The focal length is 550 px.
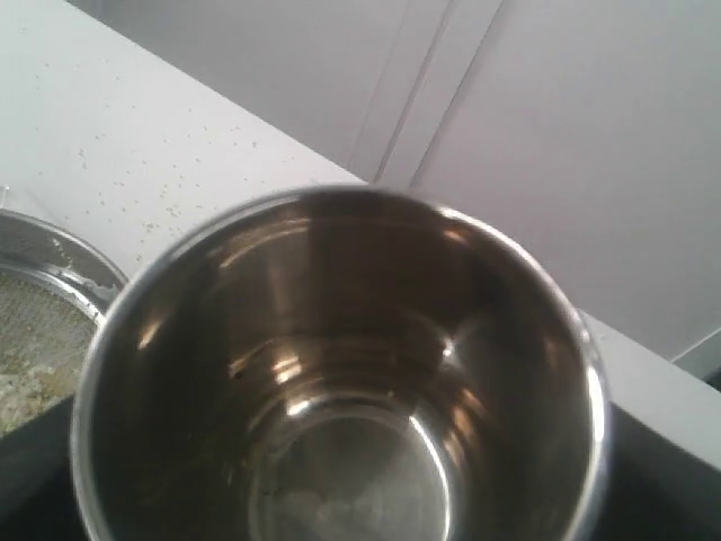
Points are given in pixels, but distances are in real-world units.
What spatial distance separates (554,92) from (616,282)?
1.128ft

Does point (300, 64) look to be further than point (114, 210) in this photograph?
Yes

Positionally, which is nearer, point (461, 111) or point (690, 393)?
point (690, 393)

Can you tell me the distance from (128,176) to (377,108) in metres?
0.613

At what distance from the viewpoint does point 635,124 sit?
772mm

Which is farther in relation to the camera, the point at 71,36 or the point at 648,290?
the point at 648,290

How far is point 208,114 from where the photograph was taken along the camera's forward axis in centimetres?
52.1

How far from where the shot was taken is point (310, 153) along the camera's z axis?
1.697ft

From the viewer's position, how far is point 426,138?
3.216 feet

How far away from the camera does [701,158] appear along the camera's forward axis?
2.465 feet

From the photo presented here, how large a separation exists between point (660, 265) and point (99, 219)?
0.811 metres

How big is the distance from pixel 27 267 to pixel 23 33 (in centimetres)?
30.4

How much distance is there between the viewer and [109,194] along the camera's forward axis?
1.391ft

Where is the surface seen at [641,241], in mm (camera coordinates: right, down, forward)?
(438, -14, 871)

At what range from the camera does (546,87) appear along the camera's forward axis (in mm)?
812

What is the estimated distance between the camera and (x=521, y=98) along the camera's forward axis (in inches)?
33.13

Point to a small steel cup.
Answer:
(338,373)

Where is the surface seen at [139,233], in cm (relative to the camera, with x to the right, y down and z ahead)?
(-16.0, -1.2, 40.5)
